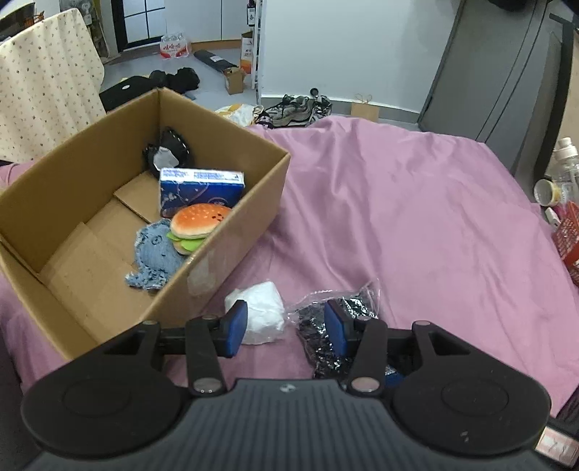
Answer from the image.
(1) Of the open brown cardboard box at (250,214) and the surface at (490,227), which has the smaller depth?
Solution: the open brown cardboard box at (250,214)
(2) Estimate the distance from the camera to the blue tissue pack at (201,190).
Solution: ~0.207 meters
(3) Tell me how far it is between the crumpled white soft wad at (262,315) and the plush hamburger at (197,226).
Solution: ~0.078 meters
(4) How far back from the plush hamburger at (197,226) is the pink bedsheet at (416,217) along the optical axis?
Solution: ~0.077 meters
(5) Could you work out the distance between the pink bedsheet at (416,217) and the frayed blue denim scrap at (157,259)?
Solution: ~0.254 meters
(6) So which is further, the surface at (265,119) or the crumpled white soft wad at (262,315)?
Solution: the surface at (265,119)
(7) From this vantage point, how far off is the frayed blue denim scrap at (157,259)?
Solution: ~0.196 meters
(8) Work out which of the surface at (418,113) and the surface at (133,412) is closer to the camera.
Solution: the surface at (133,412)
